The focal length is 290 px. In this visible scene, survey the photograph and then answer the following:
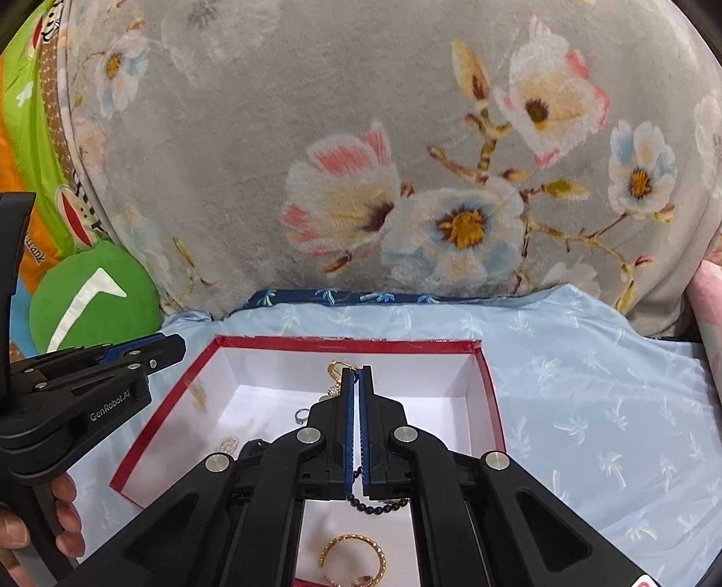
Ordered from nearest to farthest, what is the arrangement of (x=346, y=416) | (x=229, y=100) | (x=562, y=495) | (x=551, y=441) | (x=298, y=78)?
(x=346, y=416)
(x=562, y=495)
(x=551, y=441)
(x=298, y=78)
(x=229, y=100)

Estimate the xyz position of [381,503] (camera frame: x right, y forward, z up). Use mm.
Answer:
(20, 224, -197)

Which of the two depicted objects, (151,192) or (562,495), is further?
(151,192)

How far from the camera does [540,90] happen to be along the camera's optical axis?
0.242 metres

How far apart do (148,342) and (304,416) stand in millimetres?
228

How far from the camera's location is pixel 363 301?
1.484 feet

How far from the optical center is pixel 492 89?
0.257m

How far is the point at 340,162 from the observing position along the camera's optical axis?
1.133 ft

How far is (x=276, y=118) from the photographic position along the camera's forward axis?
312mm

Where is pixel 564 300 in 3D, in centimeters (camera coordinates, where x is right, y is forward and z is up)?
(33.3, 39.6, -0.8)

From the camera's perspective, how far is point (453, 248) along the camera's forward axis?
40.8cm

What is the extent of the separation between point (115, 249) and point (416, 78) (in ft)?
2.273

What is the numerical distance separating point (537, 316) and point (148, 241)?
0.713m

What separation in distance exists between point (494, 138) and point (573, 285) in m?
0.284

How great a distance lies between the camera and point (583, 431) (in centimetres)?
24.8

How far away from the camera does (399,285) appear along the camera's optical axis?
0.474 meters

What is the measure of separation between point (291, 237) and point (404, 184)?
0.613 feet

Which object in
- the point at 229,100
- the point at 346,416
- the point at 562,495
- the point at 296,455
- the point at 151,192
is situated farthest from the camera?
the point at 151,192

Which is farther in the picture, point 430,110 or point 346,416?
point 430,110

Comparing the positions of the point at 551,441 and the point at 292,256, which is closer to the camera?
the point at 551,441

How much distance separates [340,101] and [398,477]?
0.359m

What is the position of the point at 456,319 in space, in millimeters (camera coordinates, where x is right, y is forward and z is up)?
(137, 401, -37)

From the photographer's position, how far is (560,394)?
11.62 inches
